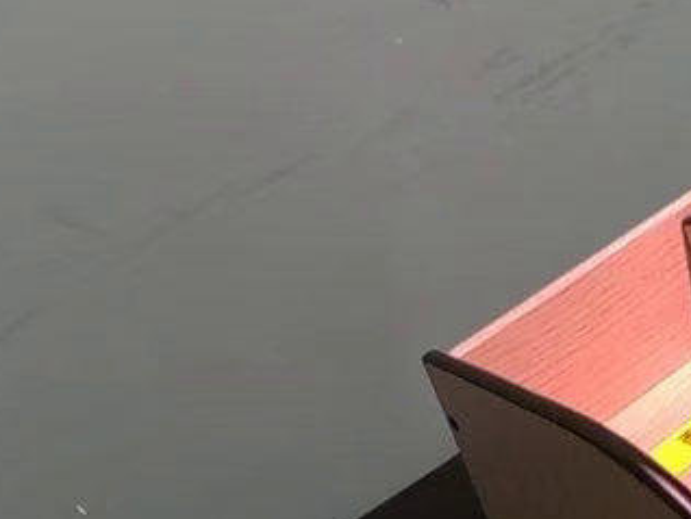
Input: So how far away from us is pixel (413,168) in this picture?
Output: 470 mm
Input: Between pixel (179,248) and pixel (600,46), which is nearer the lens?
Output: pixel (179,248)
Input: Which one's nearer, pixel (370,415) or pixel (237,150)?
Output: pixel (237,150)
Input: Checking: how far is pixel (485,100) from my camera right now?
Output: 479 mm
